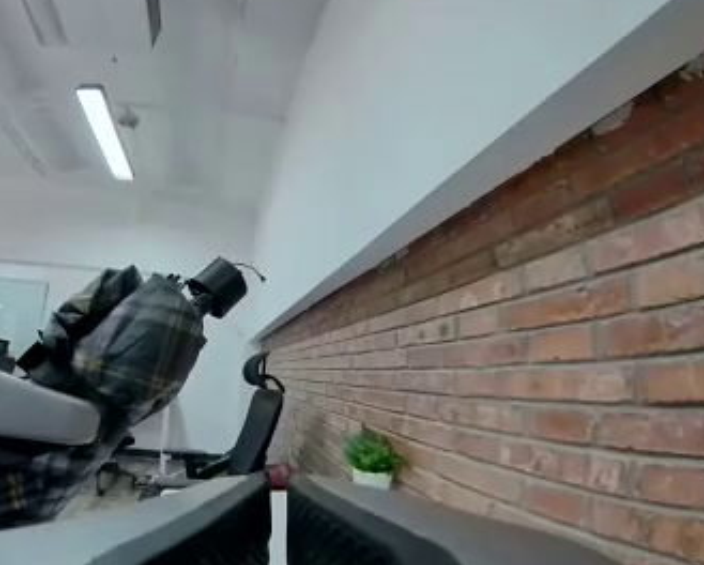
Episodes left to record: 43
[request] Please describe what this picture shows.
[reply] The picture shows a tilted view of a room with a red brick wall, a small green plant in a pale pot, a black office chair, and a figure in plaid clothing with a black device at its top, with grey and black gripper parts in the foreground.
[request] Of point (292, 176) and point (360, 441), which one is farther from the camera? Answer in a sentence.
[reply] Ranking point (360, 441) and point (292, 176) by depth, the farther comes out as point (292, 176).
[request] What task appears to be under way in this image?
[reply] No clear task is visible.
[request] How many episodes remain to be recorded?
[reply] There are 43 episodes left to record.
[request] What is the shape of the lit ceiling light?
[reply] A long, narrow rectangle.
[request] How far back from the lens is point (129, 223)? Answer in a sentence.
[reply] Relative to the camera, point (129, 223) sits at a depth of 3.66 m.
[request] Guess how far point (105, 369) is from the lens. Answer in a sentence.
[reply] The scene depth at point (105, 369) is 0.15 m.
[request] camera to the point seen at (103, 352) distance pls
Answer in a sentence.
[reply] From where the picture was taken, the point seen at (103, 352) is about 0.15 m away.
